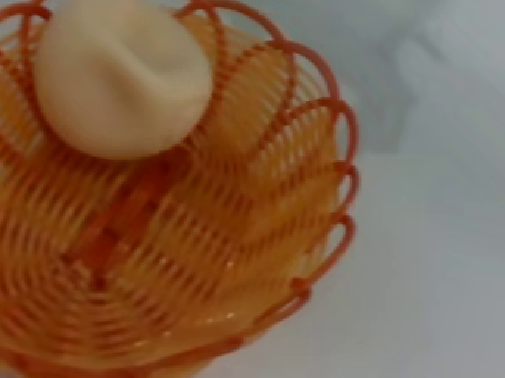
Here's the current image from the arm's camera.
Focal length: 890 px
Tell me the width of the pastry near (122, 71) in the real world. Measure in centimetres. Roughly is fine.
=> 6
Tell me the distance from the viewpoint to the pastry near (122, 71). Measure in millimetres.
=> 278
